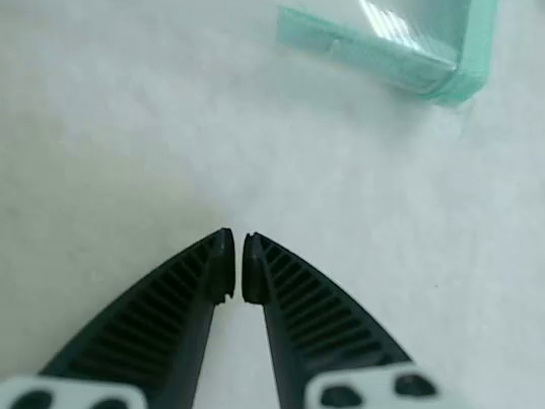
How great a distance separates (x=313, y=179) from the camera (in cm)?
18.6

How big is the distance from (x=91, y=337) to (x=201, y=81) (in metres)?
0.115

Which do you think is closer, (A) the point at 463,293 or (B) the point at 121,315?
(B) the point at 121,315

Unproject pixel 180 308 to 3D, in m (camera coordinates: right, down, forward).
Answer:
(-0.021, 0.024, 0.107)

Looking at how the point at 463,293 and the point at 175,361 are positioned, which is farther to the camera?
the point at 463,293

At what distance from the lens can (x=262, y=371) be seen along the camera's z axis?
0.175 meters

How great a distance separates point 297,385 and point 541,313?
160 millimetres

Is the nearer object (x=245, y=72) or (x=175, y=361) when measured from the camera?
(x=175, y=361)

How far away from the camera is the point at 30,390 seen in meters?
0.077

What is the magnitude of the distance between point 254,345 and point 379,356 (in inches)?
3.57

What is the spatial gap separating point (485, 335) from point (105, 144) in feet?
0.565

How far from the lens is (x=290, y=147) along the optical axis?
0.606ft

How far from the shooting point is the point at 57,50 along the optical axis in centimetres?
17.1

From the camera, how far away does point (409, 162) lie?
196 mm

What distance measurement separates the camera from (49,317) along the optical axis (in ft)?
0.532

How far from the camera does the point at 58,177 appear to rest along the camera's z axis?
16.7cm

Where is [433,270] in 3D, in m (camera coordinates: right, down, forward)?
(0.068, 0.028, 0.194)

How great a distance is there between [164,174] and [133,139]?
0.018 meters

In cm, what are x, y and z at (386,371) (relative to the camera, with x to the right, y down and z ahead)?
(2.0, 3.0, 8.4)

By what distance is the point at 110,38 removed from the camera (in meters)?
0.175

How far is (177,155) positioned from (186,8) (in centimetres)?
6.1
